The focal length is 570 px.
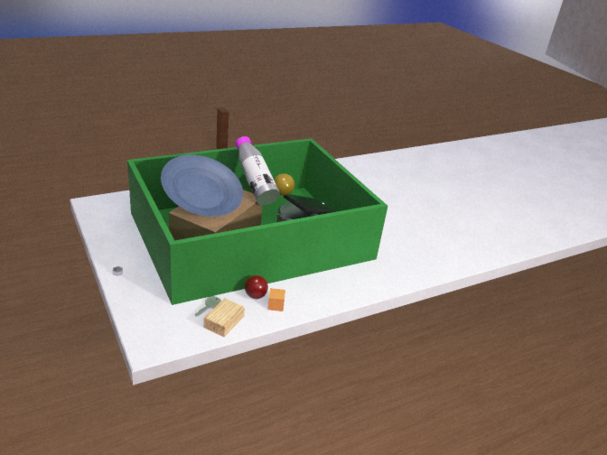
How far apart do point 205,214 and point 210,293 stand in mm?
140

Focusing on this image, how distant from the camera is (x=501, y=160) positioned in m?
1.549

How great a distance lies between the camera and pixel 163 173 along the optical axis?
100.8 centimetres

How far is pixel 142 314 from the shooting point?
89.7 centimetres

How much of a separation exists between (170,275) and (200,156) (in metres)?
0.276

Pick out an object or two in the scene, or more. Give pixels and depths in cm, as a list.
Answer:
- key (209, 304): 92.8 cm
- cube (276, 300): 92.7 cm
- phone (308, 204): 105.0 cm
- plate (201, 185): 104.9 cm

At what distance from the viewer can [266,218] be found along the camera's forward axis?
117.1 cm

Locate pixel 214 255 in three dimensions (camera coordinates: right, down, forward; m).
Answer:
(-0.143, 0.046, 0.909)

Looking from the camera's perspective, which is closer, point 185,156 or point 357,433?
point 185,156

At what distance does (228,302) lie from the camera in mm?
908

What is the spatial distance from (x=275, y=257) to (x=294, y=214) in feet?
0.584

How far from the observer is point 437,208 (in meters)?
1.287

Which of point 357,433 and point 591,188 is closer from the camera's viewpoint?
point 591,188

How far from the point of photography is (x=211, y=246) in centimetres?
89.7

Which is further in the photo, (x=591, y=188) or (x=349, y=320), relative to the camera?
(x=591, y=188)

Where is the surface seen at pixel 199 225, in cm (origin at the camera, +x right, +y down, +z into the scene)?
(-18.1, -0.4, 98.0)

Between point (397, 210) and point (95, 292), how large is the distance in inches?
53.65

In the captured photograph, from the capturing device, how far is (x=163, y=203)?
1152 mm
